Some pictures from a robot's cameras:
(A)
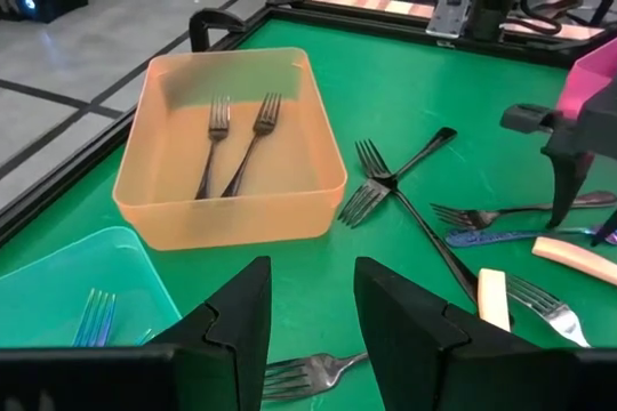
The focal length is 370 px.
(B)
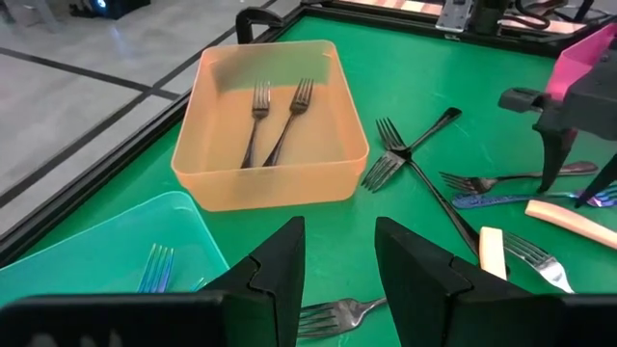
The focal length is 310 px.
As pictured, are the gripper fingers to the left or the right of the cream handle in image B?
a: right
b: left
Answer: b: left
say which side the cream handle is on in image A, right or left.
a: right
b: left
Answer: a: right
